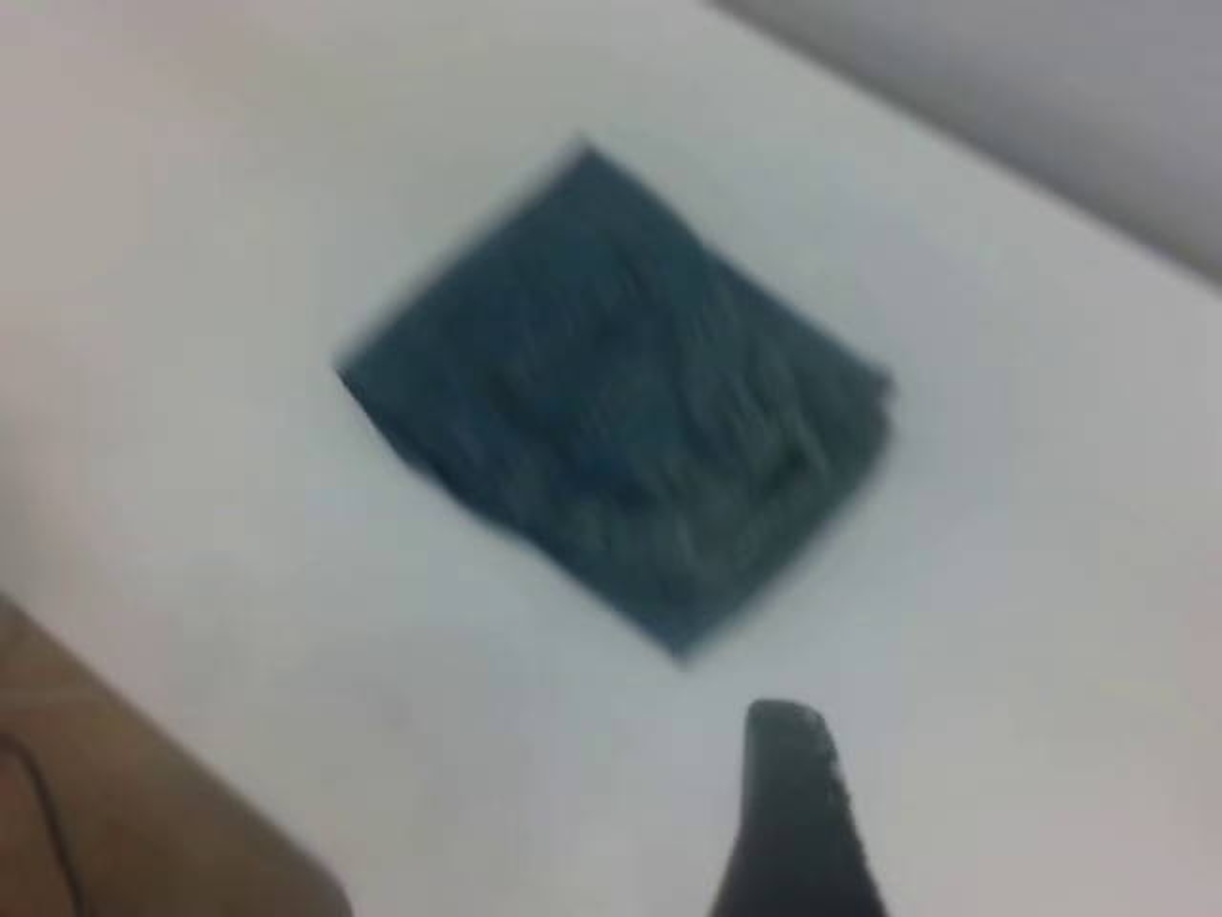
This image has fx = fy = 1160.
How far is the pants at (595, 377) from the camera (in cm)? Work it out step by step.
Real span ≈ 26.2 cm
Edges: (450, 263), (805, 543)
Apparent span = √((805 - 450)² + (543 - 263)²) = 452 px
Distance from the camera = focal length × real span / apparent span = 1160 × 26.2 / 452 = 67.2 cm
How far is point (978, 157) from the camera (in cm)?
73.4
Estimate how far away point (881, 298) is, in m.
0.696
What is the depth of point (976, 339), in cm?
68.3
